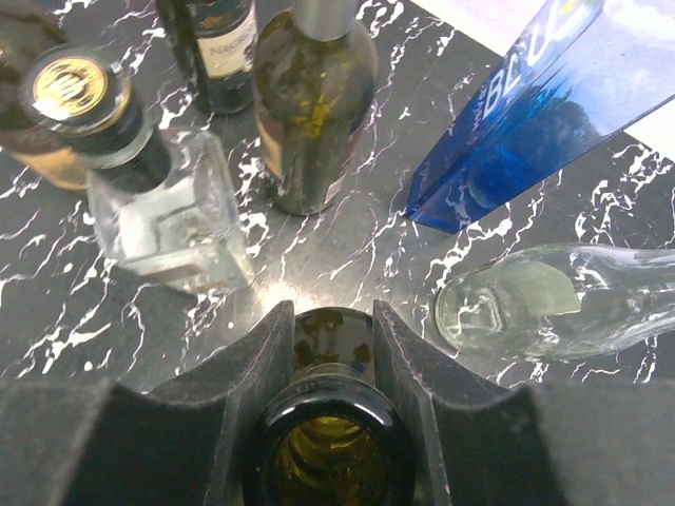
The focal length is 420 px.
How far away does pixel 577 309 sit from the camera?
0.777ft

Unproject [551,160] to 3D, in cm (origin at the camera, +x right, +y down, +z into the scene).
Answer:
(13.2, -6.0, 25.5)

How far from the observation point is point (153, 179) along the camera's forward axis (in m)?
0.163

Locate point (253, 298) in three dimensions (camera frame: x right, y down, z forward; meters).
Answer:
(-0.079, 0.039, 0.386)

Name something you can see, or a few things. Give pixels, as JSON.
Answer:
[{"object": "wine bottle", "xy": [329, 464]}]

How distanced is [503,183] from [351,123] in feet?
0.414

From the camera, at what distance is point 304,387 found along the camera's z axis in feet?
0.305

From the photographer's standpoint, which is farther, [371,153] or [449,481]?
[371,153]

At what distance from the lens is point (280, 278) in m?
0.393

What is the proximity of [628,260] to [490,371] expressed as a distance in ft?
0.724

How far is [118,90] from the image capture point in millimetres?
120

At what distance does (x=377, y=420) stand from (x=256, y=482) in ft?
0.089

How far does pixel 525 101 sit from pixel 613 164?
1.084 ft

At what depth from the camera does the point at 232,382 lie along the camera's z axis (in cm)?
7.8

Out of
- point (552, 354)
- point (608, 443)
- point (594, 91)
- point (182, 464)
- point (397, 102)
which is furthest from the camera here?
point (397, 102)

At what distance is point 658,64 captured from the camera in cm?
17.0

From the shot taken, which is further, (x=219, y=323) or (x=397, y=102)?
(x=397, y=102)

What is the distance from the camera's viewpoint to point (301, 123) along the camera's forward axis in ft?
0.773
